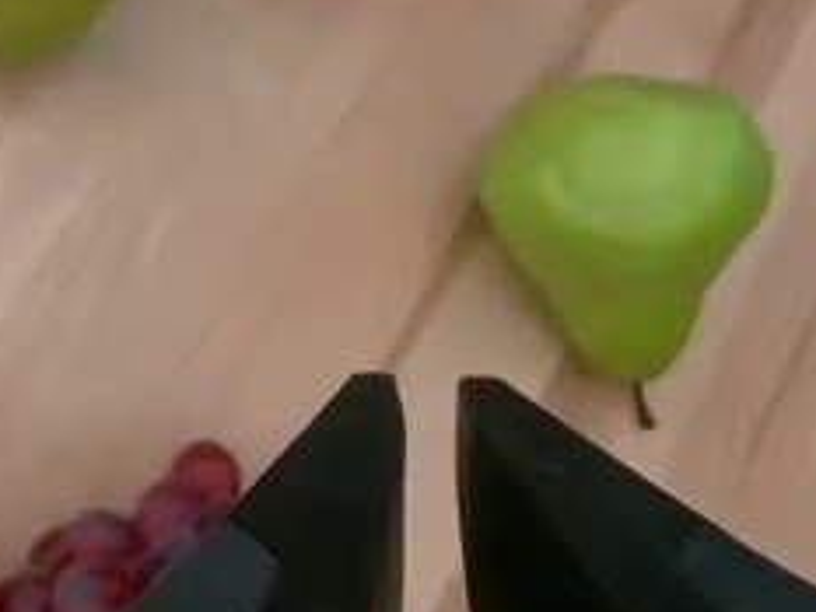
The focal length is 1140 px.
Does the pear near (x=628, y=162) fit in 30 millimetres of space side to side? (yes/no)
no
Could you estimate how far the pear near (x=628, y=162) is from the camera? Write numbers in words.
two hundred seventy-eight millimetres
